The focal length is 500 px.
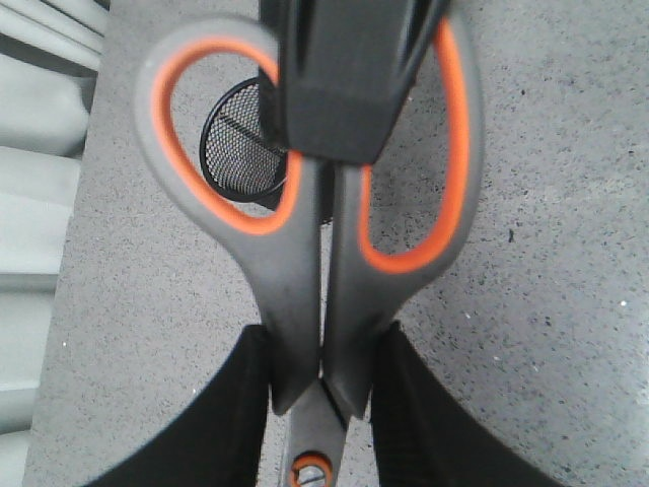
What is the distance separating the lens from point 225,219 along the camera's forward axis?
10.2 cm

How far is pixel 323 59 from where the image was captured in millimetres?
91

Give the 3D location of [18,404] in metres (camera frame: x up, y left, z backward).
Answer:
(-0.180, 0.304, -0.501)

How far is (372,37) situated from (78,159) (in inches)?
21.85

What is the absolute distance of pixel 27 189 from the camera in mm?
496

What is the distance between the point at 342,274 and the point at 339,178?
0.02 meters

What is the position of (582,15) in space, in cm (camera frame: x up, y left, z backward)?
(14.5, -18.0, -35.4)

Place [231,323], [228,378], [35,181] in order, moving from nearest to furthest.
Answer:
[228,378] < [231,323] < [35,181]

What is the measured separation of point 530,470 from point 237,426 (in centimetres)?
4.1

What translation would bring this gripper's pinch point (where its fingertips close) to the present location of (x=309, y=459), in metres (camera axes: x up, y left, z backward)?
(-0.023, 0.003, -0.004)

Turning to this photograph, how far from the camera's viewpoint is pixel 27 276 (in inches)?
20.21

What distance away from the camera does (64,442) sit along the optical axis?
47.6 centimetres

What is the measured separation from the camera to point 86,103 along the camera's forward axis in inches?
23.34

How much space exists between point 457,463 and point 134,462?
0.138 feet

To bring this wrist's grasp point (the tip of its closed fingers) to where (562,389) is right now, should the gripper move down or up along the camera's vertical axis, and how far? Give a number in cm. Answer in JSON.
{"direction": "down", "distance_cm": 6.8}

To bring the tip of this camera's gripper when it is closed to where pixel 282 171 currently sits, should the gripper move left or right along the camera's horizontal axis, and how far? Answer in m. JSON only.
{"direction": "left", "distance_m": 0.031}

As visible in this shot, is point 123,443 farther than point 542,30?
Yes

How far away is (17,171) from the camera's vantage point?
489mm

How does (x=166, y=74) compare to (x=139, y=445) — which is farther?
(x=139, y=445)

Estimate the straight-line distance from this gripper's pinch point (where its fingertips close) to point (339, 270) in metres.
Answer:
0.03

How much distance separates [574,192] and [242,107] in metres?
0.23

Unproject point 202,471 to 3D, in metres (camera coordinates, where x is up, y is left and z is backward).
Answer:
(-0.031, 0.015, -0.063)

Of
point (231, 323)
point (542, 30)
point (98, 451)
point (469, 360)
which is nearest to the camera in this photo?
point (469, 360)

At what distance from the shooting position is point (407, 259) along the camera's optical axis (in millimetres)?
109

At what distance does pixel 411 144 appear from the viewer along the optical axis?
0.39 metres

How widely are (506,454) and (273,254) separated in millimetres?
56

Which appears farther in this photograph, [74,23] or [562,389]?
[74,23]
